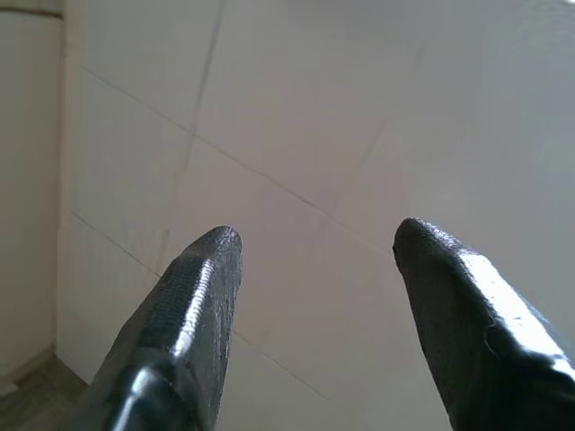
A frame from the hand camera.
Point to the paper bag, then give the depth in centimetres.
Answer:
There isn't a paper bag in this view.
From this vantage point, how far off is the white tiled wall at (296, 118)? Reply in plain English.
Answer:
36.6 centimeters or so.
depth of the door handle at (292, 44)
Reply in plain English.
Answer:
I can't find the door handle in this picture.
